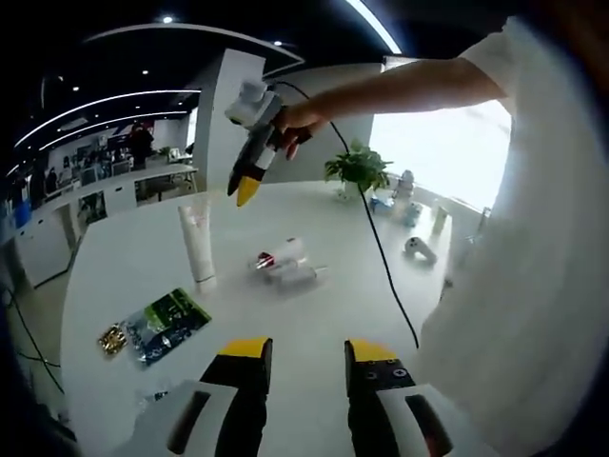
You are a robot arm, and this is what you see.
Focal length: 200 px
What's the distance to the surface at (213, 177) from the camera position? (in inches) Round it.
97 in, roughly.

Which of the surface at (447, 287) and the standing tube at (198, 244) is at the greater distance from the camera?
The surface at (447, 287), by depth.

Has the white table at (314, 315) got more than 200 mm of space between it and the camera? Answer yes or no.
yes

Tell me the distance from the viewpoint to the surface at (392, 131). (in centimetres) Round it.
That's 195 cm.

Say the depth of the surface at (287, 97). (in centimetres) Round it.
The depth is 263 cm.

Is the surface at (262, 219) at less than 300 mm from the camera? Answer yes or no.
no

